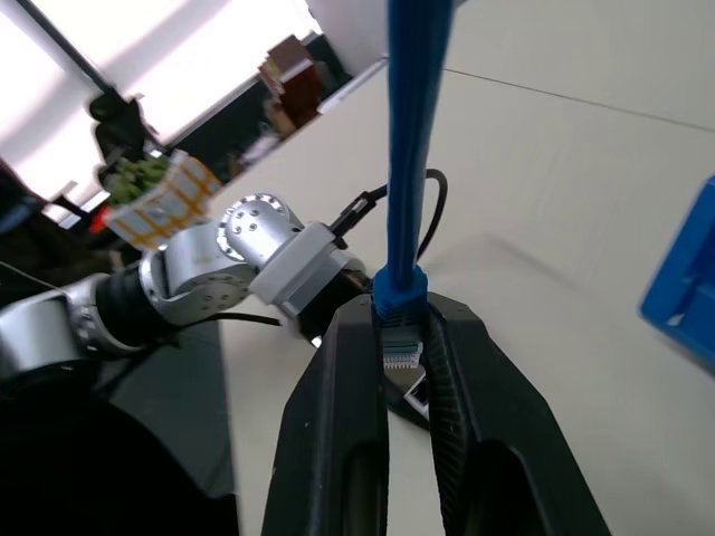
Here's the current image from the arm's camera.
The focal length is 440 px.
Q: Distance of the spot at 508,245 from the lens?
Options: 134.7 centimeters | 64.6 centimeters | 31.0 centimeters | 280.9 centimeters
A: 31.0 centimeters
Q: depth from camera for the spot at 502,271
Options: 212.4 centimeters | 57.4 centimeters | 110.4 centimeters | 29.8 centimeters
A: 29.8 centimeters
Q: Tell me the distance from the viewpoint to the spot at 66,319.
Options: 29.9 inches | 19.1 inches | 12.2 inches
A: 12.2 inches
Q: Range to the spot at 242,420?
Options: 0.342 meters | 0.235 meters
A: 0.342 meters
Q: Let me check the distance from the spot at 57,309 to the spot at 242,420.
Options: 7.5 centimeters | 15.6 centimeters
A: 15.6 centimeters
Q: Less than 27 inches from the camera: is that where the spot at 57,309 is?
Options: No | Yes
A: Yes
